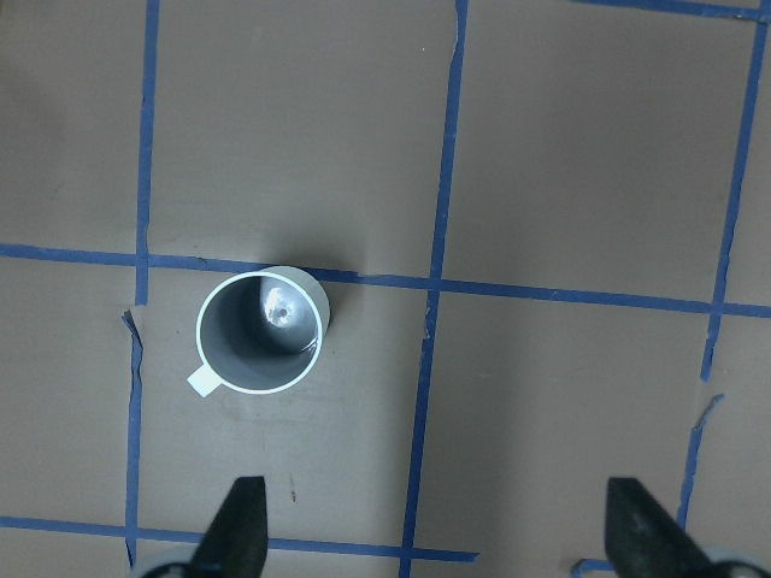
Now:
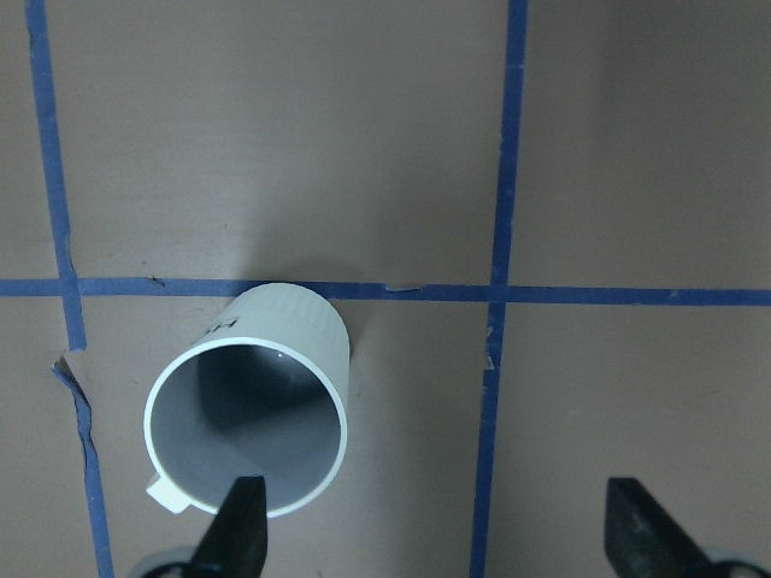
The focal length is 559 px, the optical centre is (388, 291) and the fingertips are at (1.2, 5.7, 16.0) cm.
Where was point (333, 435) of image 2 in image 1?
[311, 370]
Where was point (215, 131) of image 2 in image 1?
[253, 164]
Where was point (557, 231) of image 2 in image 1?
[475, 244]
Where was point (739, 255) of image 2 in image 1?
[599, 268]
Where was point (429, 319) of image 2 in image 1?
[386, 299]
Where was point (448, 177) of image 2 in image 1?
[404, 203]
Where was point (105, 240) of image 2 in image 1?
[171, 229]
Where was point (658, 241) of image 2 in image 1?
[543, 255]
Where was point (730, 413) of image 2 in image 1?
[598, 384]
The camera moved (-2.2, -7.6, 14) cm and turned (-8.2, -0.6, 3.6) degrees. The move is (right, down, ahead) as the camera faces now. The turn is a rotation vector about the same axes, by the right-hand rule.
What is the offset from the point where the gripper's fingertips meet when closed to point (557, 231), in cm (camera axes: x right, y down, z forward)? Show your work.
Match in image 1: (475, 244)
Lens distortion: small
Without the rotation = (475, 244) rotated by (8.2, 0.6, -3.6) degrees = (477, 156)
Shift in x = 477 − 557 = -80 px
Pixels from centre = 477 − 388 = 89 px
Depth = (focal length × move right − pixels from centre × move ahead) ÷ shift = (559 × (-2.2) − 89 × 14) ÷ (-80) = (-1229.8 − 1246) ÷ (-80) = -2475.8 ÷ (-80) = 30.9 cm
Right of the camera = (x − centre x) × depth ÷ focal length = (557 − 388) × 30.9 ÷ 559 = 9.3 cm
Down from the camera = (y − centre y) × depth ÷ focal length = (231 − 291) × 30.9 ÷ 559 = -3.3 cm
Offset = (right, down, depth) − fingertips = (9.3, -3.3, 30.9) − (1.2, 5.7, 16.0) = (8.1, -9.0, 14.9) cm
Between the fingers? no
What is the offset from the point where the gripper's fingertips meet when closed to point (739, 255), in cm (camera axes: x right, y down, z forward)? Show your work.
Match in image 1: (599, 268)
Lens distortion: small
Without the rotation = (599, 268) rotated by (8.2, 0.6, -3.6) degrees = (605, 173)
Shift in x = 605 − 739 = -134 px
Pixels from centre = 605 − 388 = 217 px
Depth = (focal length × move right − pixels from centre × move ahead) ÷ shift = (559 × (-2.2) − 217 × 14) ÷ (-134) = (-1229.8 − 3038) ÷ (-134) = -4267.8 ÷ (-134) = 31.8 cm
Right of the camera = (x − centre x) × depth ÷ focal length = (739 − 388) × 31.8 ÷ 559 = 20.0 cm
Down from the camera = (y − centre y) × depth ÷ focal length = (255 − 291) × 31.8 ÷ 559 = -2.0 cm
Offset = (right, down, depth) − fingertips = (20.0, -2.0, 31.8) − (1.2, 5.7, 16.0) = (18.8, -7.7, 15.8) cm
Between the fingers? no
